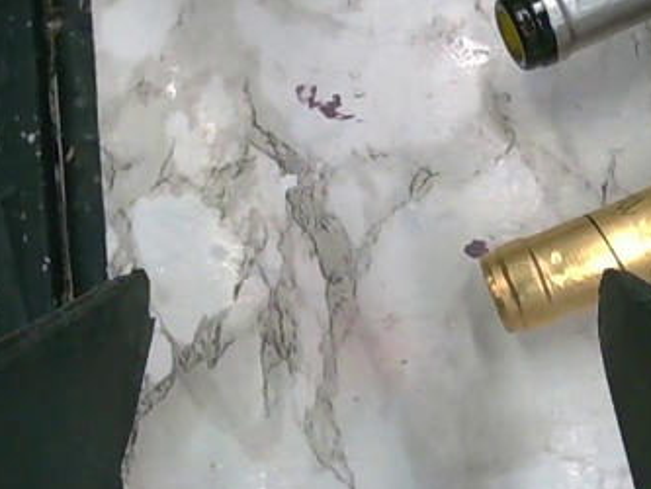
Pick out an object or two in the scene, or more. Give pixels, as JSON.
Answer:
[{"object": "gold-capped bottle", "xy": [591, 261]}]

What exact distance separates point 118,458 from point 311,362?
0.488 ft

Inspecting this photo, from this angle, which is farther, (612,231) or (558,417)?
(558,417)

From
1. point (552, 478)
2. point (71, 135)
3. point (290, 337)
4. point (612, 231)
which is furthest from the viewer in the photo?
point (71, 135)

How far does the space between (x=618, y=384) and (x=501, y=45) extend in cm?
19.1

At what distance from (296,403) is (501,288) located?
0.090 meters

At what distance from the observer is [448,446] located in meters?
0.273

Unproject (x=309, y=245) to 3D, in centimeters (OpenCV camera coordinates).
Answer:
(-0.5, 0.0, 29.1)

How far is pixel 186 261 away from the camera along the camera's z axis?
298 millimetres

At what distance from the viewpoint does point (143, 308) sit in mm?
160

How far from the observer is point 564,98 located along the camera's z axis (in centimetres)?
28.6

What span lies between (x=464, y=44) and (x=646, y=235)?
4.37 inches

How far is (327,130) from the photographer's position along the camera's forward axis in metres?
0.297

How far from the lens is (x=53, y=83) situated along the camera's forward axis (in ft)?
1.052

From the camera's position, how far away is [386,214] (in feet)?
0.948

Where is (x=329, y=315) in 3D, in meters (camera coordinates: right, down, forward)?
(0.002, 0.026, 0.286)

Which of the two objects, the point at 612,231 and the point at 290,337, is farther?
the point at 290,337

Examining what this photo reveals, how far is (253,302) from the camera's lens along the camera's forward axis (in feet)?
0.955
